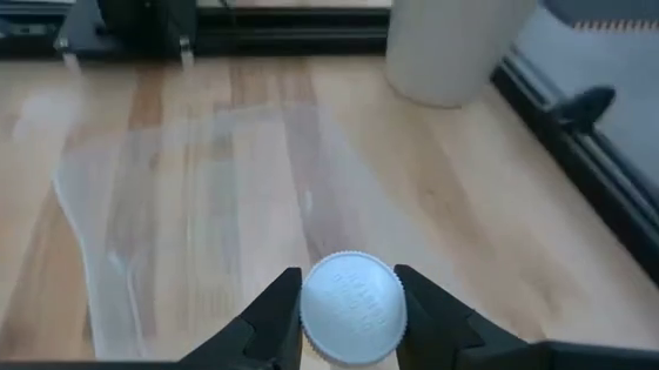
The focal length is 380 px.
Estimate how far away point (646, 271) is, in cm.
25.8
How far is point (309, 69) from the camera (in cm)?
38.9
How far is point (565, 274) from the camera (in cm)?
25.3
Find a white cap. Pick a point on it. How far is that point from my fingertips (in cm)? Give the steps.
Where the fingertips would meet: at (331, 278), depth: about 10.9 cm
White cap: at (354, 309), depth: about 8.4 cm
Forward = object depth - fingertip depth = 8.4 - 10.9 = -2.5 cm
Right of the fingertips: about 0.3 cm
Down from the fingertips: about 0.2 cm
Distance = sqrt(forward^2 + right^2 + down^2) = sqrt((-2.5)^2 + 0.3^2 + 0.2^2) = 2.5 cm
